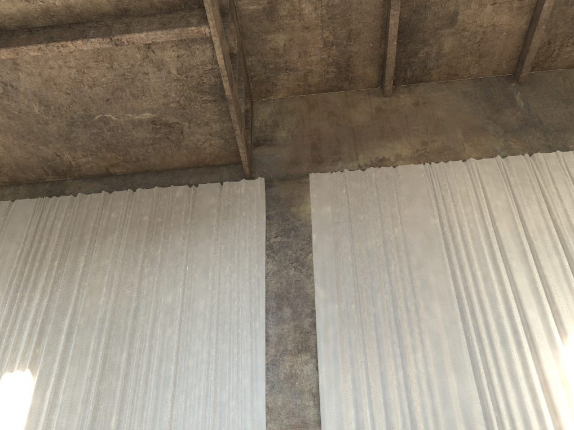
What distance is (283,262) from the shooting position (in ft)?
32.2

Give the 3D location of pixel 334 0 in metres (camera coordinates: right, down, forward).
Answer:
(1.00, -4.51, 11.24)

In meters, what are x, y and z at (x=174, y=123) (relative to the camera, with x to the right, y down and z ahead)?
(-2.37, -1.90, 10.81)

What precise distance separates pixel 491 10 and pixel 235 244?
759cm

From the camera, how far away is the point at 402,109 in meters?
12.3

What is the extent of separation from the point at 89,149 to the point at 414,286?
7601 mm

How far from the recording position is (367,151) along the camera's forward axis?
1156cm

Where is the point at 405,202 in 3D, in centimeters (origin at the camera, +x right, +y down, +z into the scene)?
(243, -24, 1028)

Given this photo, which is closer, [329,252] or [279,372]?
[279,372]

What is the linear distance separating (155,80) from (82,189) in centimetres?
343

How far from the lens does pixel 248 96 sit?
1225 centimetres

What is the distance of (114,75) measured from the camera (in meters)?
9.91

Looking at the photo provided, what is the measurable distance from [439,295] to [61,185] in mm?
8886

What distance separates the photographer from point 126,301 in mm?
9398

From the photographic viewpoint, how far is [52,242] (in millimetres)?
10559

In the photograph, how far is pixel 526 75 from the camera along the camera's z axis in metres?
12.3

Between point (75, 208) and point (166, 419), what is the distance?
546 cm

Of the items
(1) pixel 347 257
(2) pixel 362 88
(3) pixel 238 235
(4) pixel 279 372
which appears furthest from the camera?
(2) pixel 362 88

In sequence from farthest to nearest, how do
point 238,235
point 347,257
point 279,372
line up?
1. point 238,235
2. point 347,257
3. point 279,372

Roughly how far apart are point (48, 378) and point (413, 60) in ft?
34.4

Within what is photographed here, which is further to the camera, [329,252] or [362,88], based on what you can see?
[362,88]

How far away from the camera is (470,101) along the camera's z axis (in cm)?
1227
